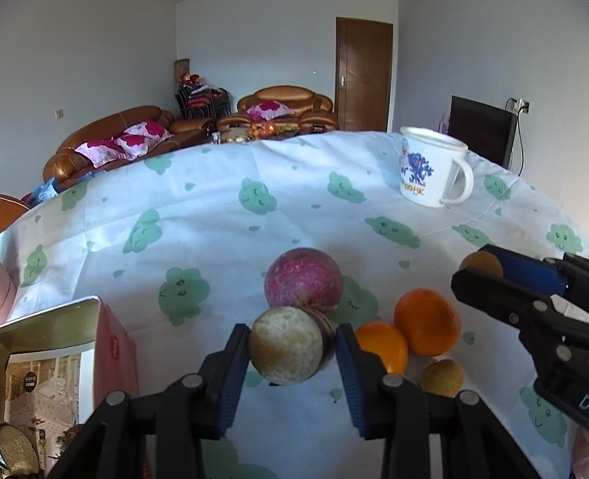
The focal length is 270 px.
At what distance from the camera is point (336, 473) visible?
0.092 metres

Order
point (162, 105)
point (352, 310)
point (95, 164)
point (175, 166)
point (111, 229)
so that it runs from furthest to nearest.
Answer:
1. point (162, 105)
2. point (95, 164)
3. point (175, 166)
4. point (111, 229)
5. point (352, 310)

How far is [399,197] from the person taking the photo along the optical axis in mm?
353

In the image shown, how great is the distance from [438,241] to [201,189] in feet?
0.952

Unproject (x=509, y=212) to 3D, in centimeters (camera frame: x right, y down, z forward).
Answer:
(32.4, -5.1, 29.9)

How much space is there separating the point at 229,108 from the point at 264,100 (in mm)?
714

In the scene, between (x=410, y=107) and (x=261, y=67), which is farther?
(x=261, y=67)

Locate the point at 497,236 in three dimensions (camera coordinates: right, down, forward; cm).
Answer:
(26.8, -1.1, 27.4)

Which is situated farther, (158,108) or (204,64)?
(204,64)

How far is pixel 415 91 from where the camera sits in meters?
2.701

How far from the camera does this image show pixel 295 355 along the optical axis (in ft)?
0.333

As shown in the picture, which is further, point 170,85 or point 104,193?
point 170,85

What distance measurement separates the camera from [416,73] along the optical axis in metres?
2.570

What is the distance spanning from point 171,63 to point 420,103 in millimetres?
3739

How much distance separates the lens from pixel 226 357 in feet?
0.288

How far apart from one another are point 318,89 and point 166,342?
13.950 feet

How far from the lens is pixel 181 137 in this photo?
262.6cm

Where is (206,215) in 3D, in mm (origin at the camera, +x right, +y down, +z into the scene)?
(-103, -29, 296)

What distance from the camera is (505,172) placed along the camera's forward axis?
34.8 cm

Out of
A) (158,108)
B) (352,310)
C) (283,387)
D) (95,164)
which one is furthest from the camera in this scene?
(158,108)

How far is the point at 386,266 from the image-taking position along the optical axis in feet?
0.737

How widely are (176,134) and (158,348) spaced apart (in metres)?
3.227

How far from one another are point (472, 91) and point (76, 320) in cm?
237.1
